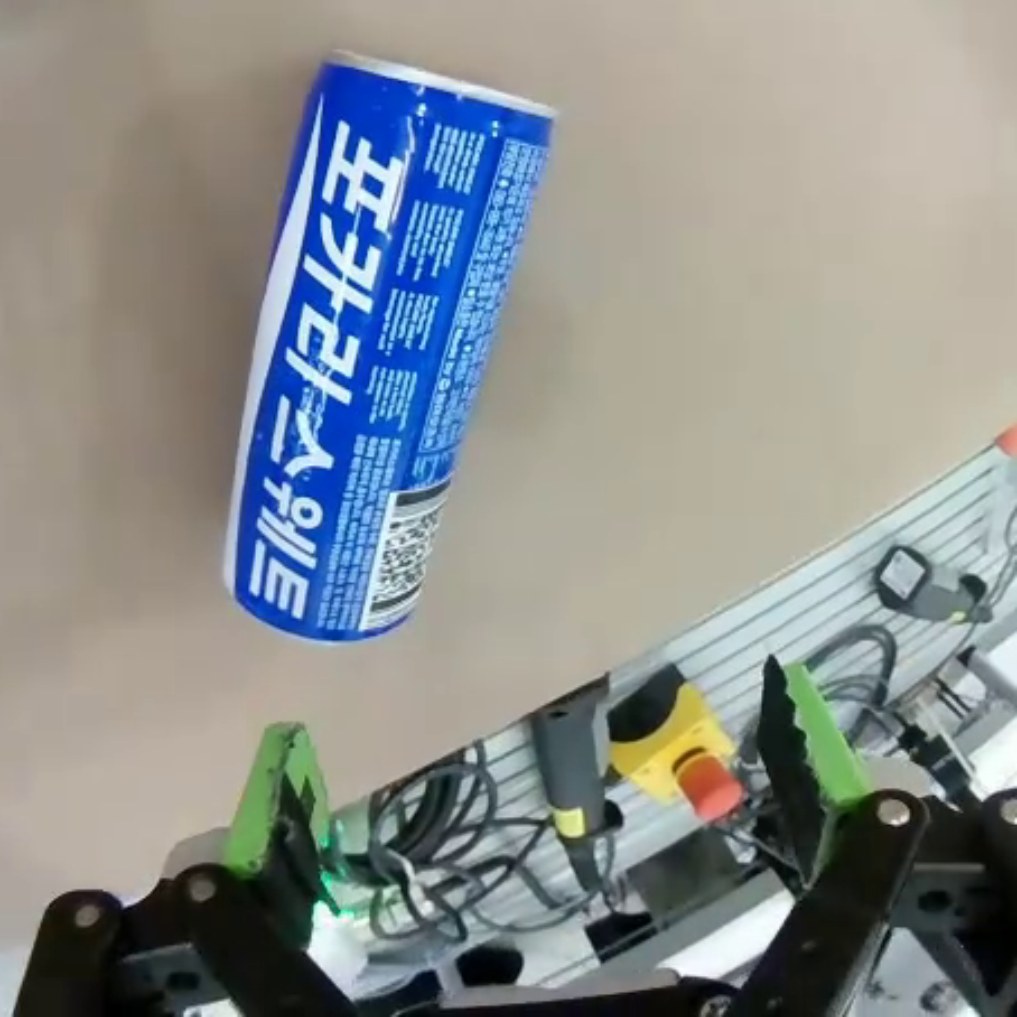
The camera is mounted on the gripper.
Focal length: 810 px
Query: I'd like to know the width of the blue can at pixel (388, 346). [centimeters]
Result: I'd estimate 5.1 centimeters.
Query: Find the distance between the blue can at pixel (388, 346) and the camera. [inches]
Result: That's 6.3 inches.
